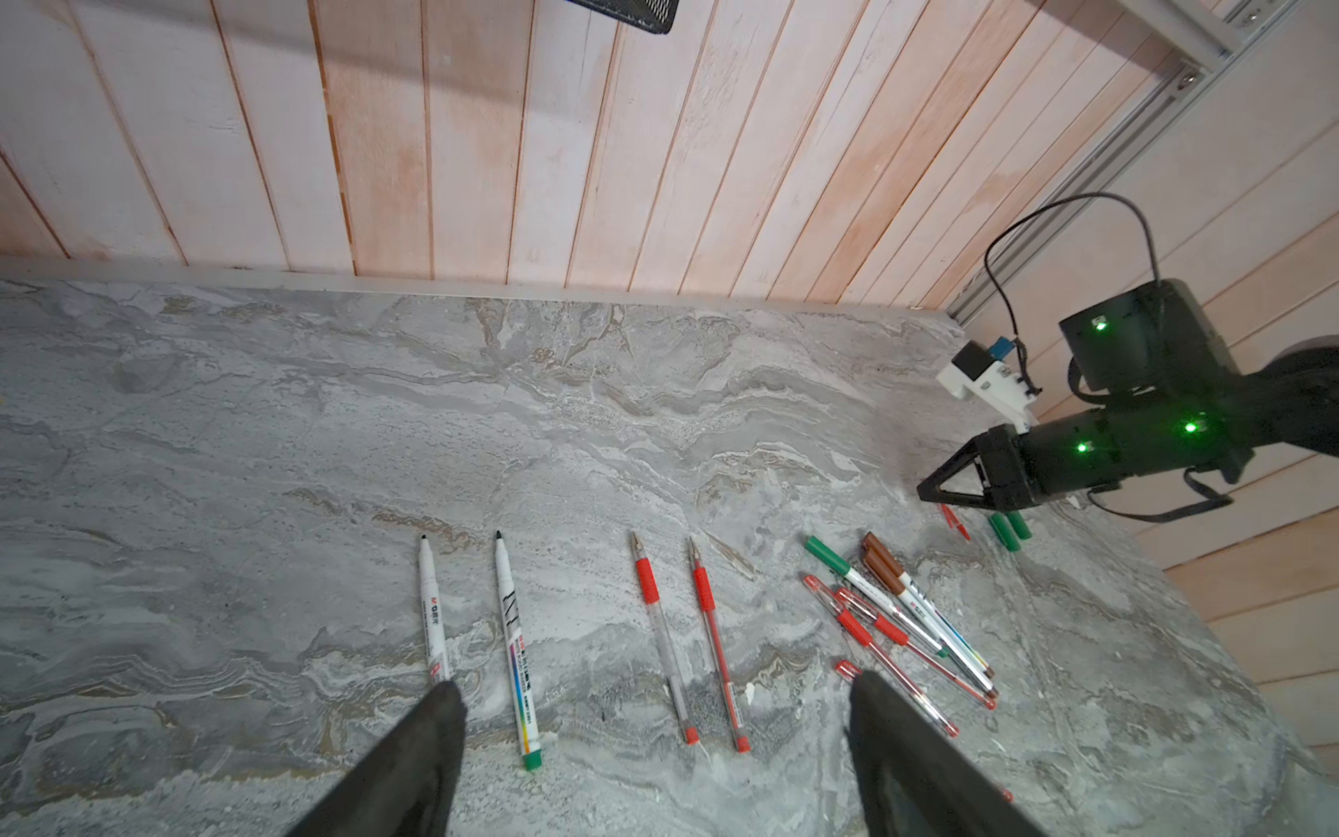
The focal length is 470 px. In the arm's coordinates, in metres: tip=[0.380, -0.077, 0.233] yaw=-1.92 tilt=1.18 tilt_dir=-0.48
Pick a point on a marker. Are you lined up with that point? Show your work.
Marker: at (523, 702)
Spot straight below the gripper: (530, 797)
Gap right in the picture ≈ -0.012 m
Gap up in the picture ≈ 0.041 m
Picture right, in the arm's axes = (cos(yaw), sin(yaw)) = (cos(-1.92), sin(-1.92)) = (-0.342, -0.940)
Picture up, in the arm's axes = (-sin(yaw), cos(yaw)) = (0.940, -0.342)
Move = gap right × picture right + gap up × picture up = -0.012 × (-0.342, -0.940) + 0.041 × (0.940, -0.342) = (0.043, -0.003) m
New position = tip + move = (0.380, -0.077) + (0.043, -0.003) = (0.423, -0.080) m
Distance to move = √(0.043² + (-0.003)²) = 0.043 m
Lined up (within 0.02 m)? 0.043 ≥ 0.02, so no
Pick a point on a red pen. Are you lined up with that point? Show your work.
Red pen: at (699, 570)
Spot straight below the gripper: (530, 797)
Gap right in the picture ≈ 0.106 m
Gap up in the picture ≈ 0.131 m
Picture right, in the arm's axes = (cos(yaw), sin(yaw)) = (cos(-1.92), sin(-1.92)) = (-0.342, -0.940)
Picture up, in the arm's axes = (-sin(yaw), cos(yaw)) = (0.940, -0.342)
Move = gap right × picture right + gap up × picture up = 0.106 × (-0.342, -0.940) + 0.131 × (0.940, -0.342) = (0.087, -0.144) m
New position = tip + move = (0.380, -0.077) + (0.087, -0.144) = (0.467, -0.221) m
Distance to move = √(0.087² + (-0.144)²) = 0.168 m
Lined up (within 0.02 m)? 0.168 ≥ 0.02, so no
